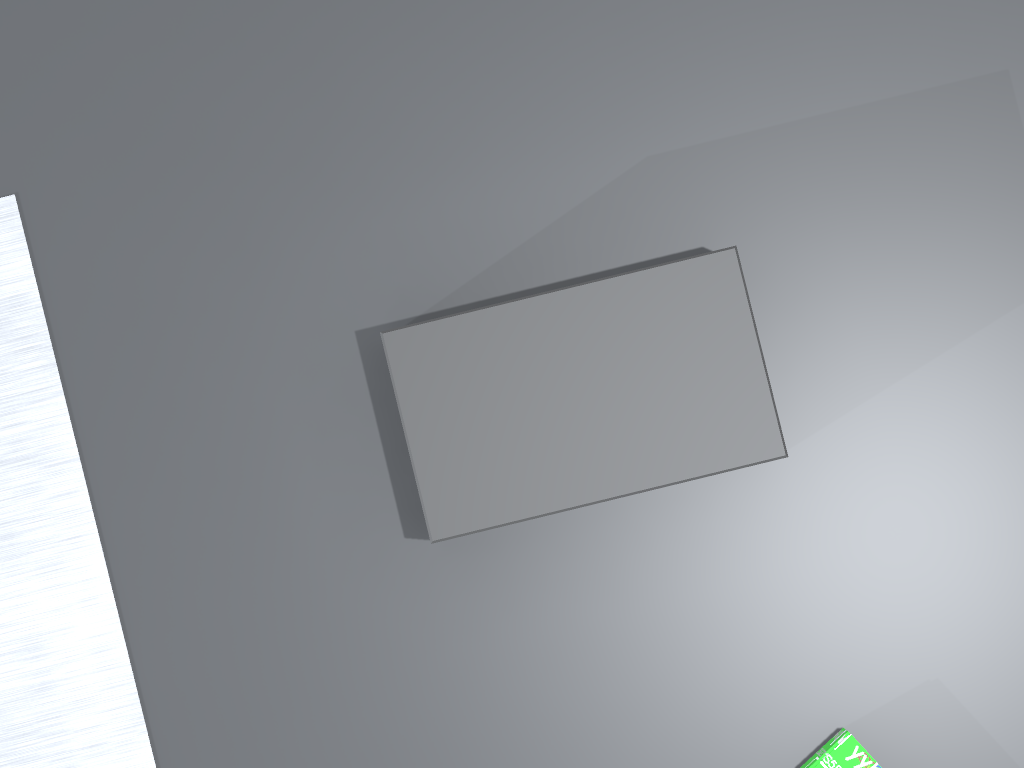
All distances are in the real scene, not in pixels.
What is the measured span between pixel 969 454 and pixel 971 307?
0.164 ft

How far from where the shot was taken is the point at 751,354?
34.14 inches

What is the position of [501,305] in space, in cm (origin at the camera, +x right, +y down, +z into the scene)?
(-0.3, -2.5, 86.8)

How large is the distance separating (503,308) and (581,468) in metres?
0.058

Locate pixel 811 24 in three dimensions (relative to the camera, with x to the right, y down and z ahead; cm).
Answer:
(10.2, -12.3, 91.6)

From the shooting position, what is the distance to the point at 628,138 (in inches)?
36.00

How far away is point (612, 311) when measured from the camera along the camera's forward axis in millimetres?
868

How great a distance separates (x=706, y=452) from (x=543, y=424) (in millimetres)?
53

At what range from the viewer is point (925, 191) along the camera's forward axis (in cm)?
91.4

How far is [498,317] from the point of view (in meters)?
0.868

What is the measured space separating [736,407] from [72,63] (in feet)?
0.839

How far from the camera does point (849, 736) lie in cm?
89.3

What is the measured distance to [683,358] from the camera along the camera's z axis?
34.14 inches

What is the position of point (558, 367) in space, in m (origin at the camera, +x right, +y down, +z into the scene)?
(0.015, -0.005, 0.867)

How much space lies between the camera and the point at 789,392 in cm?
91.1

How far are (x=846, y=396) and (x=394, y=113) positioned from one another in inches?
7.14

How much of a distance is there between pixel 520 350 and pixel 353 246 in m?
0.081

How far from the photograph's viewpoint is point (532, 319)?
868mm
